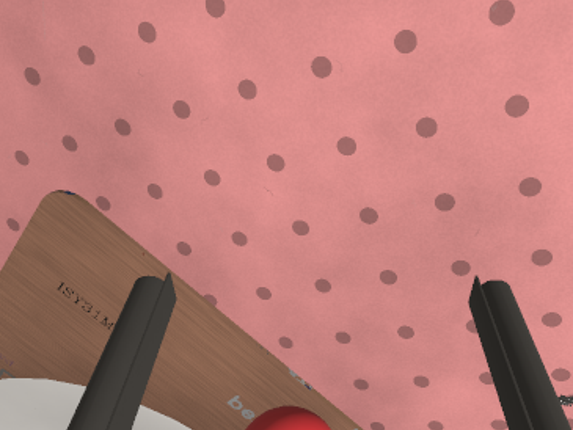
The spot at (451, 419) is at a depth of 7.3 inches.
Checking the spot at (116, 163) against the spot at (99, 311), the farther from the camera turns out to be the spot at (99, 311).
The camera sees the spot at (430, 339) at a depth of 6.6 inches.
